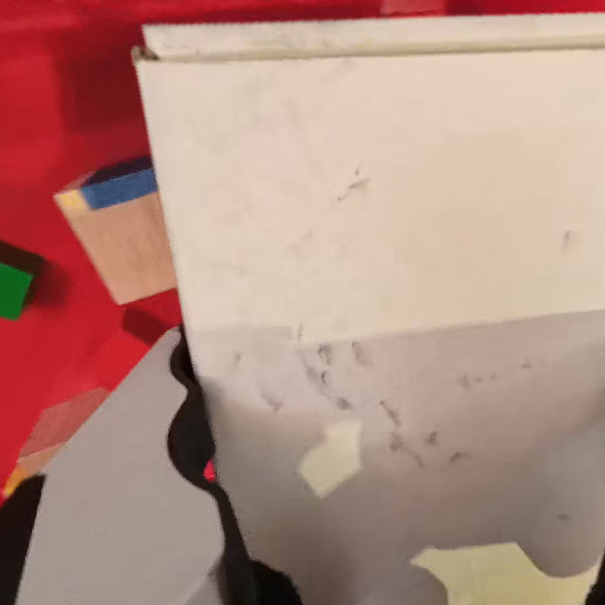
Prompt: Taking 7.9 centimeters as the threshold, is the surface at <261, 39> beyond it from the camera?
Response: yes

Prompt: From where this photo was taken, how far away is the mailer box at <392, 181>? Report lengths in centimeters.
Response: 11.3 centimeters

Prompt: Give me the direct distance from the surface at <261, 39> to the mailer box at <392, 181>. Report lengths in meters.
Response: 0.035 meters

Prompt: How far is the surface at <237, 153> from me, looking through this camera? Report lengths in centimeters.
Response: 11.4 centimeters

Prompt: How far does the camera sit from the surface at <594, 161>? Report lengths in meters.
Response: 0.110 meters

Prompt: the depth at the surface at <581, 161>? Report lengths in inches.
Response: 4.3 inches

